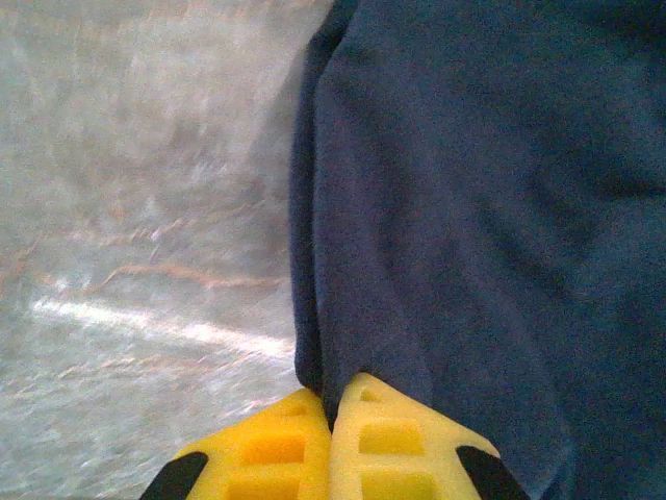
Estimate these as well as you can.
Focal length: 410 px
> Is the spot at <553, 336> nearer the camera than the spot at <91, 39>, or is it the reverse?
A. the spot at <91, 39> B. the spot at <553, 336>
A
> Could you estimate how far the spot at <270, 160> is from the camera?
A. 6.9 in B. 28.2 in C. 14.0 in D. 56.9 in
A
> Less than 13 in from the camera: is that where the spot at <235, 222> is?
A. Yes B. No
A
> Which is the far one, the spot at <249, 466> or the spot at <74, 51>?
A. the spot at <249, 466> B. the spot at <74, 51>
B
> How far is the spot at <17, 418> from where the picture was taken?
A. 3.1 in B. 6.5 in
B
> Using depth, how far is the spot at <235, 222> from the spot at <17, 418>?
A. 2.8 in B. 4.7 in
B
